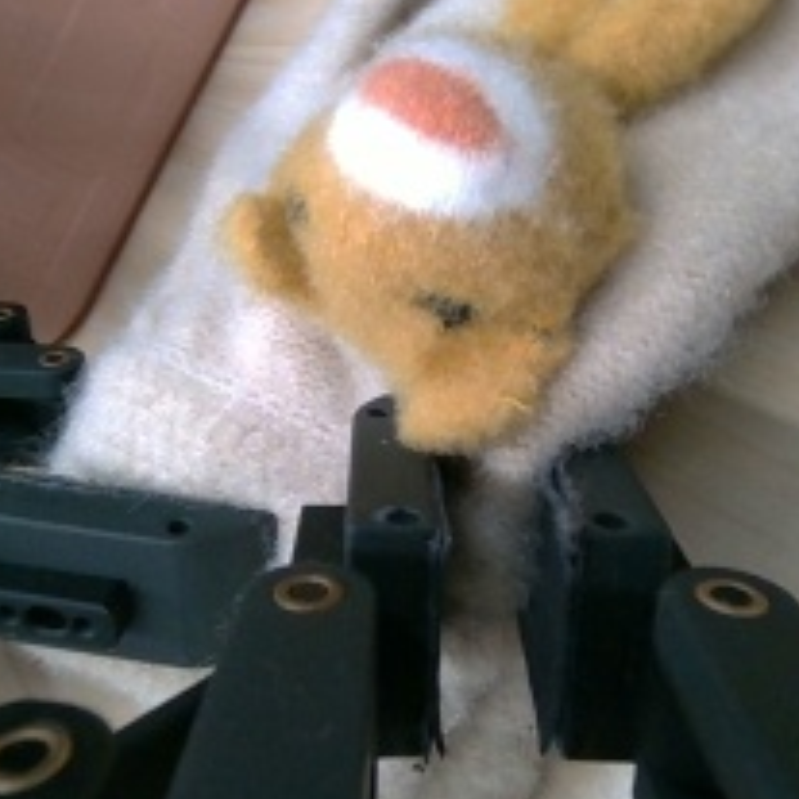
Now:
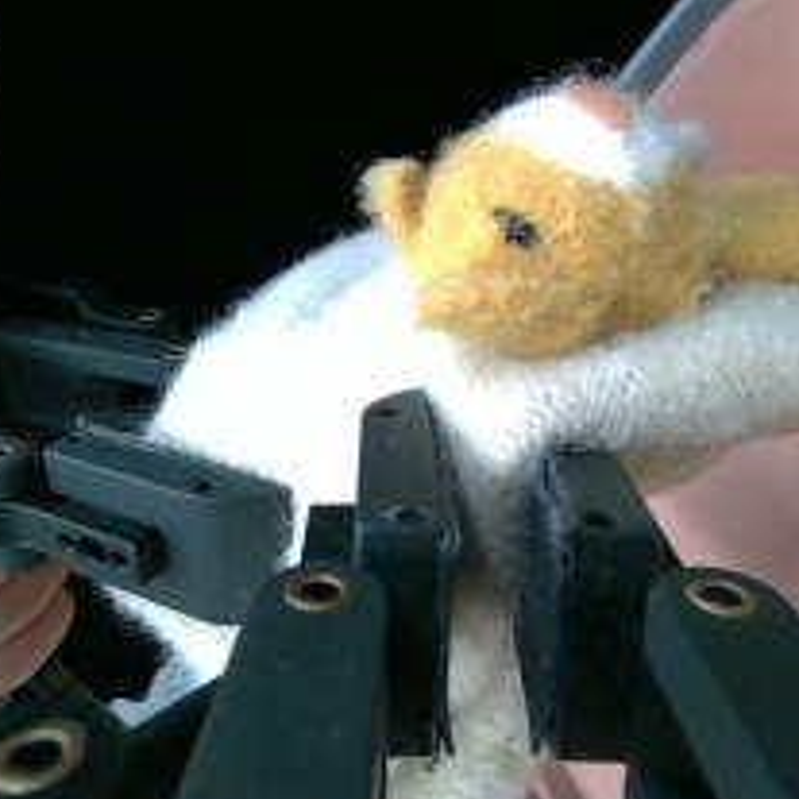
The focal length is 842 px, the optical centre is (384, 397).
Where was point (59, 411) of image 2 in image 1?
moved
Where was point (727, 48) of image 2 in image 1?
out of view
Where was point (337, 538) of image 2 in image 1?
on the gripper
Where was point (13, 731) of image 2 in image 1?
on the gripper
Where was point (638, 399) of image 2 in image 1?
moved
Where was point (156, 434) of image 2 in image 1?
moved
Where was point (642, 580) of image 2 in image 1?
on the gripper
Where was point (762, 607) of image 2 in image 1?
on the gripper
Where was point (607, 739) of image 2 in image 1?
on the gripper
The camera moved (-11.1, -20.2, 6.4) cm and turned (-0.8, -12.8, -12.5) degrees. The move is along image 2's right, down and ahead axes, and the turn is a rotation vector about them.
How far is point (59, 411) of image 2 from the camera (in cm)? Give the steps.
Same point in image 1: it moved, so can't triangulate
Estimated depth ≈ 18.0 cm
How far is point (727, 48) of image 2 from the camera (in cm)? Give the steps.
Same point in image 1: out of view, so can't triangulate
Estimated depth ≈ 24.3 cm
